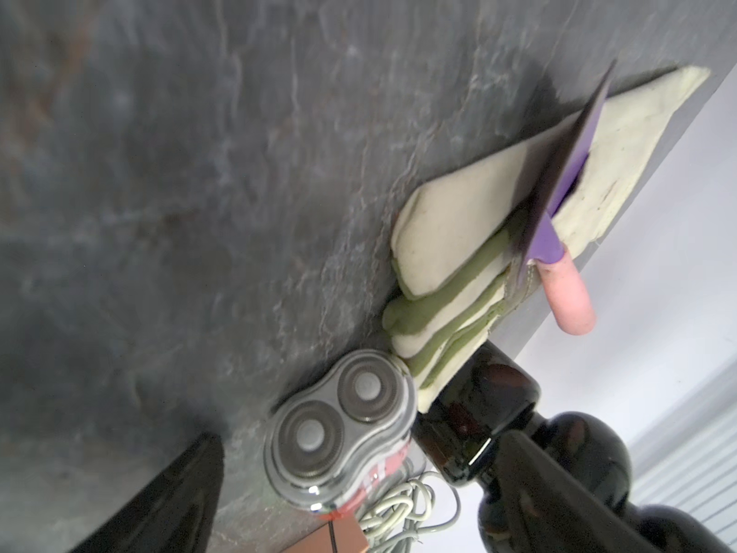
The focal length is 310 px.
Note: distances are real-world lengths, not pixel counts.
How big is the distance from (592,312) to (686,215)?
27.4 centimetres

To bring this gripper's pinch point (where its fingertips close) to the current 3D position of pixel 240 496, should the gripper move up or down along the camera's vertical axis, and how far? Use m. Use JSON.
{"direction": "down", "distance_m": 0.038}

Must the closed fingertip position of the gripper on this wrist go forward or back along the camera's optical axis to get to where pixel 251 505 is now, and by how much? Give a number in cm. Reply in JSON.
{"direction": "forward", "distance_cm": 4.6}

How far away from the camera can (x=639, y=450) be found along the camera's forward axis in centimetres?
43.6

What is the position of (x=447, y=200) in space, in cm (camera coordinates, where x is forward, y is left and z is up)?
(9.5, -2.3, 2.2)

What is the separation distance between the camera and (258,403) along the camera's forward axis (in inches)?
4.07

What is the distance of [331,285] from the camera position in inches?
3.75

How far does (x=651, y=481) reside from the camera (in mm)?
432

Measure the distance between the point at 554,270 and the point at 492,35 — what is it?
0.460 ft

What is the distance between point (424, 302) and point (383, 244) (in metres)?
0.025

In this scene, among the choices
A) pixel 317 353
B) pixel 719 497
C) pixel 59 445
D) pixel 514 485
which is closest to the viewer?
pixel 59 445

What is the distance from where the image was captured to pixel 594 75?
0.439 ft

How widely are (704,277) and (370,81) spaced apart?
49.5 cm

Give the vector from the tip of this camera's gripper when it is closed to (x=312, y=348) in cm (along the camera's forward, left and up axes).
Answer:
(1.1, 1.5, 2.6)

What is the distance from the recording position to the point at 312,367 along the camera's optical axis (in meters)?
0.114

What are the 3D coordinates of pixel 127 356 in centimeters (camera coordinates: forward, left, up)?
(6.2, 5.0, -1.6)

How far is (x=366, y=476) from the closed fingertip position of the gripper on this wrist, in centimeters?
1.3

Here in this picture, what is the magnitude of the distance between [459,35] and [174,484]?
0.392 ft

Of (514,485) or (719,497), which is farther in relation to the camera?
(719,497)

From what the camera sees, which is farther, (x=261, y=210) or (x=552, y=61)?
(x=552, y=61)

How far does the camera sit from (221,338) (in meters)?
0.076

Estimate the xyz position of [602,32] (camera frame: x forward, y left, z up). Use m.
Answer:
(0.118, -0.086, 0.085)

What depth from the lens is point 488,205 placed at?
0.362 ft

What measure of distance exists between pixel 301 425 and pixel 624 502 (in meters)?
0.183

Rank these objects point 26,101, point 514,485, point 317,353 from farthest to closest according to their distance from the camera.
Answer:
point 317,353 → point 514,485 → point 26,101

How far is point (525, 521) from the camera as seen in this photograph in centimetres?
8.6

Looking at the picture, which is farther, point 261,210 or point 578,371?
point 578,371
